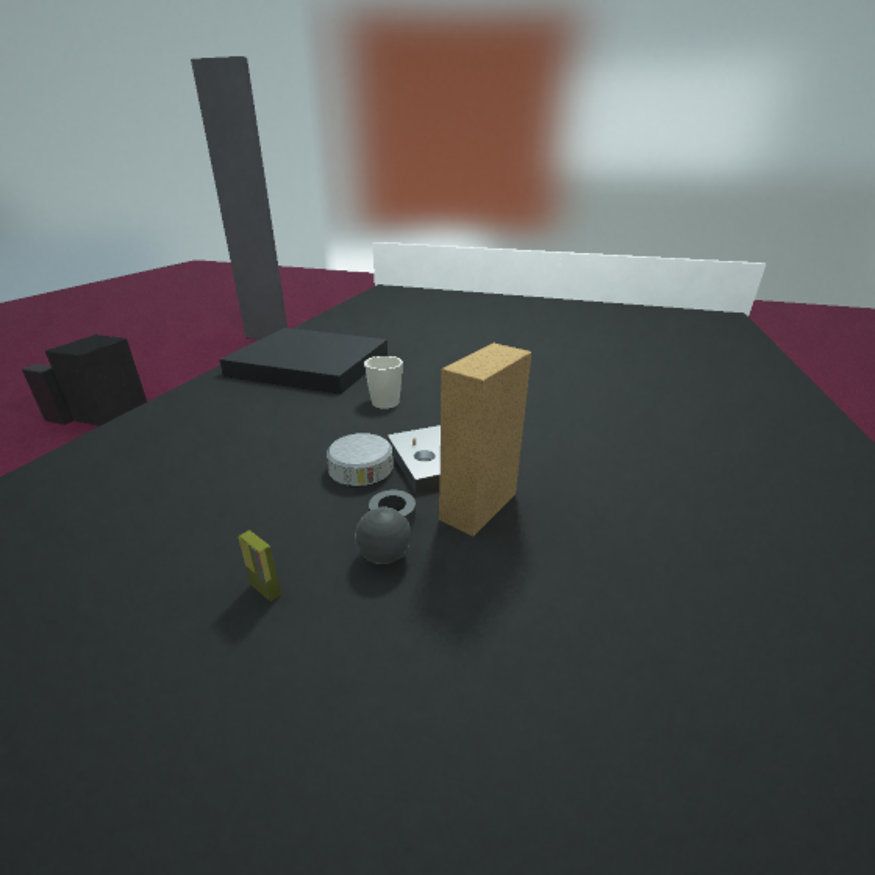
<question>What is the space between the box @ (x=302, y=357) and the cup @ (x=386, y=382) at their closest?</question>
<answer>60mm</answer>
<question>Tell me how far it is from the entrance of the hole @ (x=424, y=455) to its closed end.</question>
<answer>13mm</answer>
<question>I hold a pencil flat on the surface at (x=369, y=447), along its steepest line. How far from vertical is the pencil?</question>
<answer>90 deg</answer>
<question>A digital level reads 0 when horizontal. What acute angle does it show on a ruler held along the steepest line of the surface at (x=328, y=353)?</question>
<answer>0 deg</answer>
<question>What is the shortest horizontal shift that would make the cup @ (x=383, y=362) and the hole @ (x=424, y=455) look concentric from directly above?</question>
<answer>218mm</answer>
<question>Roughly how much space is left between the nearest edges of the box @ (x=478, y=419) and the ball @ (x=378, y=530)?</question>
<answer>54mm</answer>
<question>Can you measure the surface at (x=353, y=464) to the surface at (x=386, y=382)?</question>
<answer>222mm</answer>
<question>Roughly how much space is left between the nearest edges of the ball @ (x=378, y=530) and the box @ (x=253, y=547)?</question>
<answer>78mm</answer>
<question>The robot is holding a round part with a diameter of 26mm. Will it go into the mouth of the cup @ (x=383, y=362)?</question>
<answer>Yes</answer>
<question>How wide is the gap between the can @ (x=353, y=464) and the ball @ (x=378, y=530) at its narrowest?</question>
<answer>97mm</answer>
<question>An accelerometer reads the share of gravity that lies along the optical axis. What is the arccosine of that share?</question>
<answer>60 deg</answer>
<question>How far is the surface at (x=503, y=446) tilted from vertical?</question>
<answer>0 deg</answer>
